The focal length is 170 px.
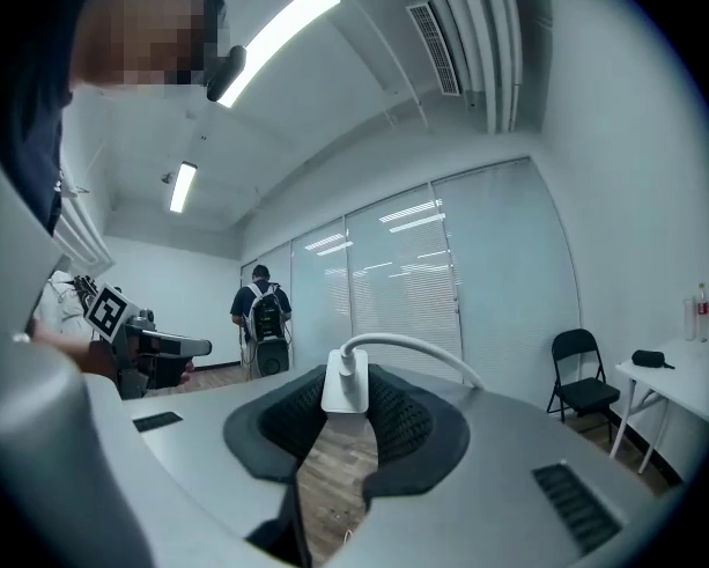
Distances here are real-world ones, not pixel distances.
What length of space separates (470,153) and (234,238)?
16.671 feet

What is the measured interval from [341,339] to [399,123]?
9.728 feet

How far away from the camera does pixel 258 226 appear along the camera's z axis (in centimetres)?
361.7

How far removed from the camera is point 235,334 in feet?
12.018

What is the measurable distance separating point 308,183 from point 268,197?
4.050ft

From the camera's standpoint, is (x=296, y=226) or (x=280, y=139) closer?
(x=280, y=139)

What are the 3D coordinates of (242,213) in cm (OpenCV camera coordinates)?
(-261.6, -164.3, 349.2)

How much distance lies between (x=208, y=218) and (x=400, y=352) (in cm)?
487.7

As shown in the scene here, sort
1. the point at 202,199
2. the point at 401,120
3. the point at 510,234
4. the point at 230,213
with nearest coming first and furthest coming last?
the point at 510,234 → the point at 401,120 → the point at 202,199 → the point at 230,213

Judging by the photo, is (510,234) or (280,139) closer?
(510,234)

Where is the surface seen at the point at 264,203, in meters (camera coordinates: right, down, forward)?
(-2.041, -1.833, 3.481)

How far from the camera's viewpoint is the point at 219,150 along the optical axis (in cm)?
179.3

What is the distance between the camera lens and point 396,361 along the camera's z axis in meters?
1.668

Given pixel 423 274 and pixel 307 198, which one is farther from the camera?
pixel 307 198

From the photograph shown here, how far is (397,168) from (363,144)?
80.9 cm

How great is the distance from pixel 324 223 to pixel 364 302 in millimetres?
1283

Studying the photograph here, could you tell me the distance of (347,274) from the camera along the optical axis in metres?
2.107

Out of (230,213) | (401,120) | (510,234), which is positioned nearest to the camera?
(510,234)

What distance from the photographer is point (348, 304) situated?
205.8cm

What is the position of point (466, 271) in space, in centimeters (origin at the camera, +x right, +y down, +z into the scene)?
(99.6, -11.0, 140.1)

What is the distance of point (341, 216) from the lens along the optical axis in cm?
223.9

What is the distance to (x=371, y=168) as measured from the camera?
203.7 cm

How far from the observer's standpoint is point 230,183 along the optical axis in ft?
8.266
